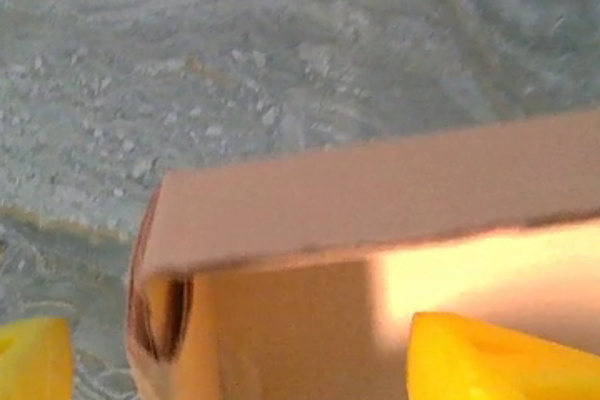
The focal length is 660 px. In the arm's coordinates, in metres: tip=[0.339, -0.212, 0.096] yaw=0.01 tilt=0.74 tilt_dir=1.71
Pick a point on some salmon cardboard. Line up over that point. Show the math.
Salmon cardboard: pixel (257, 247)
Where the gripper would land: (271, 327)
Gap right in the image ≈ 0.005 m (as if seen from straight overhead; perspective puts the point's pixel left of the landing spot)
Gap up in the image ≈ 0.013 m
Image right, in the arm's axes = (cos(yaw), sin(yaw)) = (cos(0.01), sin(0.01)) = (1.000, 0.010)
Image up, in the arm's axes = (-sin(yaw), cos(yaw)) = (-0.010, 1.000)
Move = gap right × image right + gap up × image up = 0.005 × (1.000, 0.010) + 0.013 × (-0.010, 1.000) = (0.005, 0.013) m
New position = tip + move = (0.339, -0.212) + (0.005, 0.013) = (0.344, -0.199) m
Distance to move = √(0.005² + 0.013²) = 0.014 m
Lined up to begin with (within 0.02 m)? 0.014 < 0.02, so yes
